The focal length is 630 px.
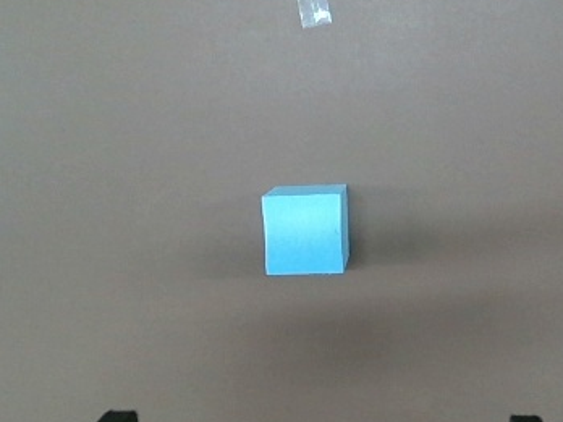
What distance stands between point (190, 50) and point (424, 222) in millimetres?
241

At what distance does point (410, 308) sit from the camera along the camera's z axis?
53.8 cm

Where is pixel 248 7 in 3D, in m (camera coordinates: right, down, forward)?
(-0.026, -0.165, 0.509)

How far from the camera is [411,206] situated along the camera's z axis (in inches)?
20.47

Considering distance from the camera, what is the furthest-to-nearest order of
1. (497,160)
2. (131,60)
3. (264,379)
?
1. (264,379)
2. (131,60)
3. (497,160)

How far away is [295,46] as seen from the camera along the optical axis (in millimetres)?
509

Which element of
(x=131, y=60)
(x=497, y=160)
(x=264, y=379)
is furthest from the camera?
(x=264, y=379)

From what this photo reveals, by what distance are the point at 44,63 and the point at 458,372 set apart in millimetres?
442

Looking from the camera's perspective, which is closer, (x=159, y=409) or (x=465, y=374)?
(x=465, y=374)

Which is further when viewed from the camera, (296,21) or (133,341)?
(133,341)

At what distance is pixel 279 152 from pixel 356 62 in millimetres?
99

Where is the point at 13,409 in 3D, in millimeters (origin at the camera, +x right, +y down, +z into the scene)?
(-244, 184, 622)

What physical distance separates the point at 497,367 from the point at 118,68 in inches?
16.25

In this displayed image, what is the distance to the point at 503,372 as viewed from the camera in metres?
0.536

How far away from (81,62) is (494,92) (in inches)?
13.47

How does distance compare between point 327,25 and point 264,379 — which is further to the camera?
point 264,379

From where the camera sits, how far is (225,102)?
0.529m

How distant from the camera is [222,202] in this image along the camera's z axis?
0.547m

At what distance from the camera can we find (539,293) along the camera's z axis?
51.7 cm

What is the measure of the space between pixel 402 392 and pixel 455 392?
0.156ft

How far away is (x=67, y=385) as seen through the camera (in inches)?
23.90

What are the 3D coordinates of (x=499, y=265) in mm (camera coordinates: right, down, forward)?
(186, 47, 518)

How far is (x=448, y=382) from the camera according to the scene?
54.6 cm
